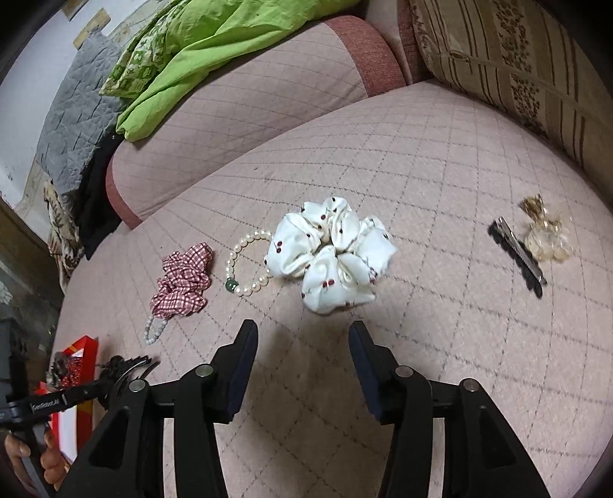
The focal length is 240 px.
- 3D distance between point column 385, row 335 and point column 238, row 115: 45 cm
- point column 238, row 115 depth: 38 cm
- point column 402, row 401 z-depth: 6 cm
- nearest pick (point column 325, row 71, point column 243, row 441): point column 243, row 441
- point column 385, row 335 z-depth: 13 cm
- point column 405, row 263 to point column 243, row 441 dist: 17 cm
